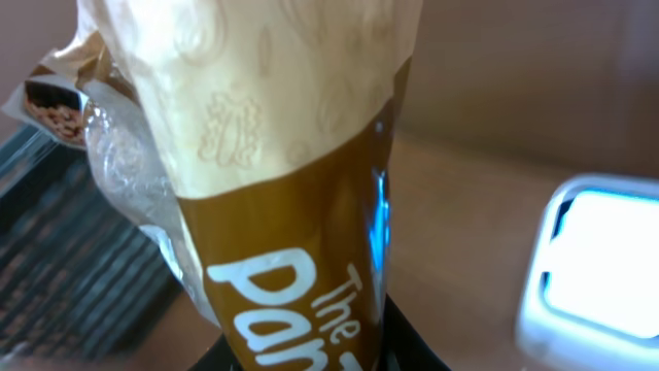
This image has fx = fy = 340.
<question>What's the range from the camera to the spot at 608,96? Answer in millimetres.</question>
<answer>About 262 millimetres from the camera.</answer>
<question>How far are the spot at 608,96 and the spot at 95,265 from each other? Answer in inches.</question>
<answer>Around 22.3 inches, point to point.</answer>
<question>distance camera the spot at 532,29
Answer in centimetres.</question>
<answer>Around 25.9 centimetres.</answer>
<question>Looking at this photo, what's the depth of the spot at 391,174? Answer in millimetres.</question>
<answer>I'd estimate 448 millimetres.</answer>
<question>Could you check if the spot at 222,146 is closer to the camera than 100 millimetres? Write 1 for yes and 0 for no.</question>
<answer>1</answer>
